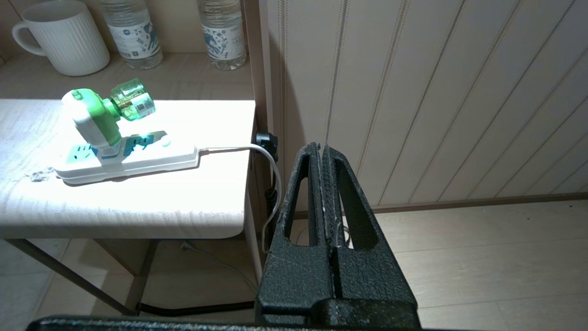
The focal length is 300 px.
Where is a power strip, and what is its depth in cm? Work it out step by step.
Position in the image: (152, 153)
Edges: (54, 167), (195, 146)
Size in pixels = sqrt((195 - 54)^2 + (167 - 146)^2) = 143 px
Actual size ≈ 17.0 cm
Depth = focal length * actual size / size in pixels = 300 * 17.0 / 143 = 35.7 cm
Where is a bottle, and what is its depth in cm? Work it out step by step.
Position in the image: (125, 13)
Edges: (113, 38), (152, 24)
Size in pixels = sqrt((152 - 113)^2 + (38 - 24)^2) = 41 px
Actual size ≈ 7.0 cm
Depth = focal length * actual size / size in pixels = 300 * 7.0 / 41 = 51.2 cm
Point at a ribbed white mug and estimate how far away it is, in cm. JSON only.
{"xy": [82, 60], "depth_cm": 52.7}
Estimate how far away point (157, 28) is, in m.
0.574
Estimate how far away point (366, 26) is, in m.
0.655
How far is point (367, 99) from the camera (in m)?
0.811
